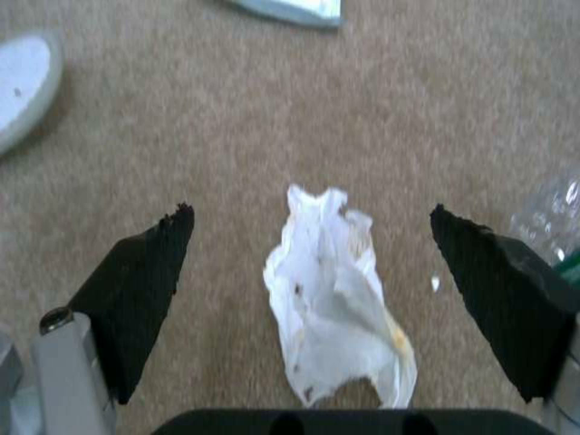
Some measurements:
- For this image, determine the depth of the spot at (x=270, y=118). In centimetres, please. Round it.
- 24 cm.
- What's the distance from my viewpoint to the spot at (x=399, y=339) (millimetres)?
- 159 mm.
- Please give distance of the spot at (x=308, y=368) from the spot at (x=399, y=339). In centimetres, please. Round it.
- 5 cm.
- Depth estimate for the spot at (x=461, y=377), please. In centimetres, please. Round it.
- 17 cm.
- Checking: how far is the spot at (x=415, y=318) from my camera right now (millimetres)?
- 184 mm.
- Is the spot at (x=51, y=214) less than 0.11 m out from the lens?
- No.
